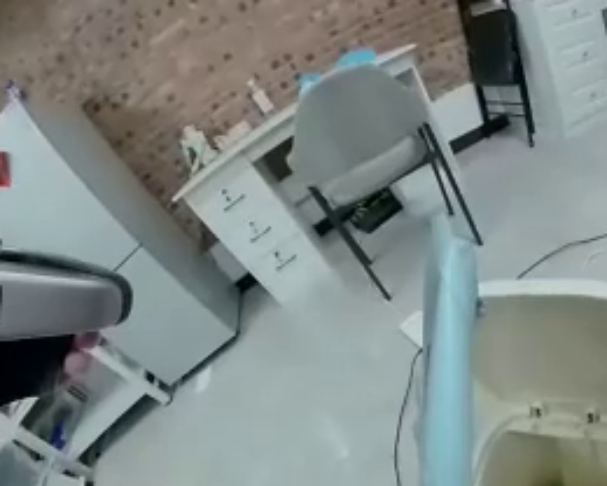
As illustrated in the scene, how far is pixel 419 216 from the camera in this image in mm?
1748

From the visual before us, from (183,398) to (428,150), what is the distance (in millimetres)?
1722

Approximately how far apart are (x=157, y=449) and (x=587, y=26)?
9.834 feet

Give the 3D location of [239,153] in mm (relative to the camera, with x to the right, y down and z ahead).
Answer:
(-277, -381, 1614)

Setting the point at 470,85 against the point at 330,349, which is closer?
the point at 330,349

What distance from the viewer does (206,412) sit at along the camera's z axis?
160.6 cm

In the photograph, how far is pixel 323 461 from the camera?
0.951 meters

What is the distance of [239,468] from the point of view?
118.0 centimetres

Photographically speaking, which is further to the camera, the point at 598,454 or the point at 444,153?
the point at 444,153

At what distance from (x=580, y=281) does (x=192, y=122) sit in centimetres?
217.6

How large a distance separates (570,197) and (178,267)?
184.6 cm

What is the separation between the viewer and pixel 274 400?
52.68 inches

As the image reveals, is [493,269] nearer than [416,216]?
Yes

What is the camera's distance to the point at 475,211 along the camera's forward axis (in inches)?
58.33

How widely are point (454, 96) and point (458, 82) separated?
92mm

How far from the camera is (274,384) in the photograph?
141.9cm

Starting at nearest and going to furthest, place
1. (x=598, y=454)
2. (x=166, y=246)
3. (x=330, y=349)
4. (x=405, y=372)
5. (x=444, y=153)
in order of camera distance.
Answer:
1. (x=598, y=454)
2. (x=405, y=372)
3. (x=330, y=349)
4. (x=444, y=153)
5. (x=166, y=246)

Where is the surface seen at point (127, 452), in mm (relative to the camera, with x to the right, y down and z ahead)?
(-1129, 1129, 1908)

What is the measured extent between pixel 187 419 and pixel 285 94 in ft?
5.758

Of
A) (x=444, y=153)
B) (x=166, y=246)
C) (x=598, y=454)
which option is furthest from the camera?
(x=166, y=246)

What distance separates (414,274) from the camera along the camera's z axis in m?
1.386

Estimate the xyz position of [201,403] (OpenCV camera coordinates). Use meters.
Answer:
(-0.541, 0.751, 1.699)

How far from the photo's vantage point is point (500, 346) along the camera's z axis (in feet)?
0.908
